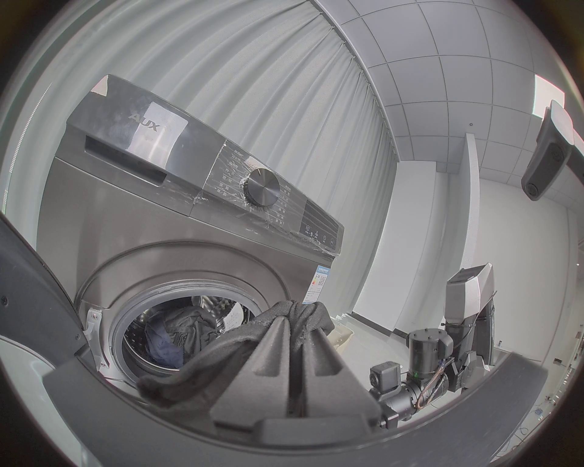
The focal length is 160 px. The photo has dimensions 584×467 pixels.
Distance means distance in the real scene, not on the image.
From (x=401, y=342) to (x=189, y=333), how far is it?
253.2cm

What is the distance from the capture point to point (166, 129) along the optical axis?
13.9 centimetres

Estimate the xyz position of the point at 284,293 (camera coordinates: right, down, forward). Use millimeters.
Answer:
(-16, 138, 341)

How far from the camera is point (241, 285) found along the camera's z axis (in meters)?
0.27

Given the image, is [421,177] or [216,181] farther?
[421,177]

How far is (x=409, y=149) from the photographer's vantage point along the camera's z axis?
7.274ft

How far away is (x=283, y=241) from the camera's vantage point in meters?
0.30

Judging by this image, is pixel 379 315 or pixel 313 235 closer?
pixel 313 235

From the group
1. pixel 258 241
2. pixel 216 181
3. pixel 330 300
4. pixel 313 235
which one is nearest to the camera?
pixel 216 181

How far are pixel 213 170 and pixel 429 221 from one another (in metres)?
2.89

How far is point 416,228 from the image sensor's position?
206.5 cm

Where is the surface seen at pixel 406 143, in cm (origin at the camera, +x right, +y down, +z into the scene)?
(197.5, -153.8, 212.5)

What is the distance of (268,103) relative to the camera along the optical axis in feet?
2.45

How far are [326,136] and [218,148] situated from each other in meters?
1.17

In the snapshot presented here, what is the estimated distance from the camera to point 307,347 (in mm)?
67

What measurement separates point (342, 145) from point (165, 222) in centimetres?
144.7

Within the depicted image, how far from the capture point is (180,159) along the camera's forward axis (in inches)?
6.16
